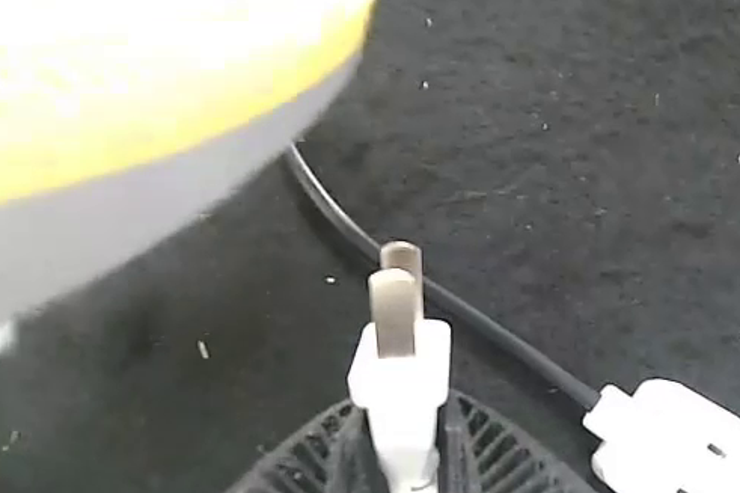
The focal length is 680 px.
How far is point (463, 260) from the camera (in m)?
0.17
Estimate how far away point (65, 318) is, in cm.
16.3
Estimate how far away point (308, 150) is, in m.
0.17
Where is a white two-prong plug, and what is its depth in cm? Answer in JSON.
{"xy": [400, 365], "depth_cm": 11.3}
